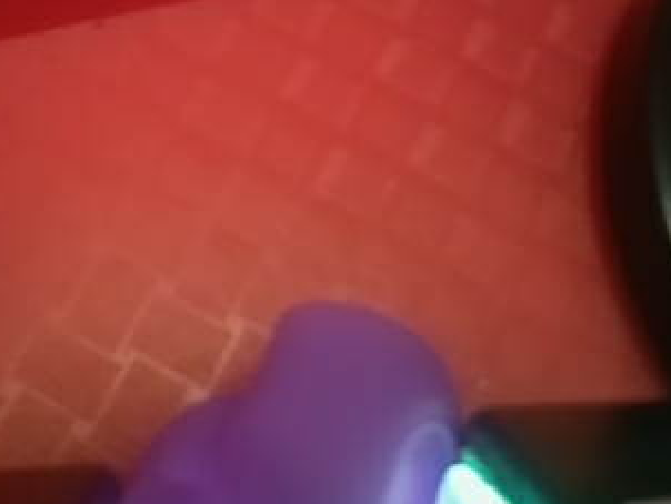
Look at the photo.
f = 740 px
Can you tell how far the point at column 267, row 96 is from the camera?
about 8.5 cm

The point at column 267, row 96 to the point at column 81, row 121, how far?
about 2.1 cm

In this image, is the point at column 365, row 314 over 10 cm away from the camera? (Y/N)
N

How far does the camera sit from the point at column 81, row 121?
about 8.0 cm

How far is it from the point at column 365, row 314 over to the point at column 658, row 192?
about 3.3 cm

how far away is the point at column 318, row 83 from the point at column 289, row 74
about 0.4 cm

